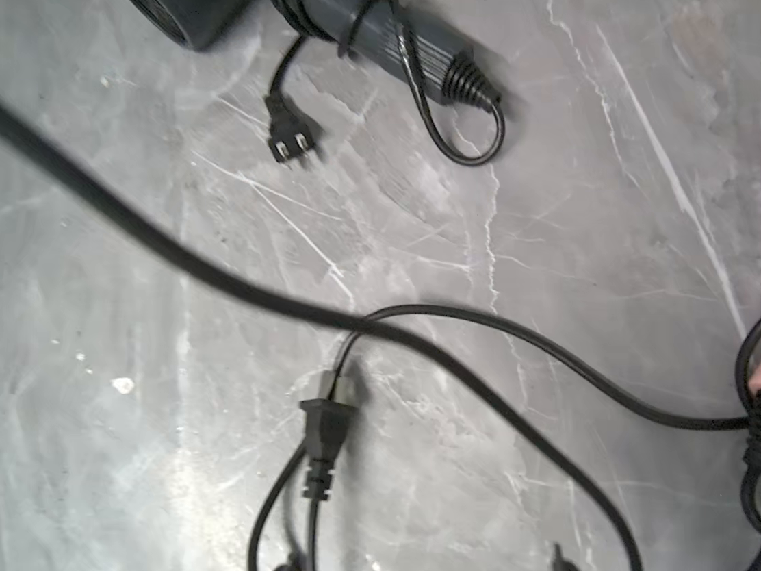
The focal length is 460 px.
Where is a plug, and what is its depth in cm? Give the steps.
Pixel: (289, 130)
Edge pixels: (272, 93), (298, 157)
Apparent size = √((298 − 272)² + (157 − 93)²) = 69 px
Physical size ≈ 4.5 cm
Depth = focal length × physical size ÷ apparent size = 460 × 4.5 ÷ 69 = 30.0 cm
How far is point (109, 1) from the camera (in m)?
0.360
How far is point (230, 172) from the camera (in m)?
0.299
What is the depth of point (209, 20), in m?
0.297
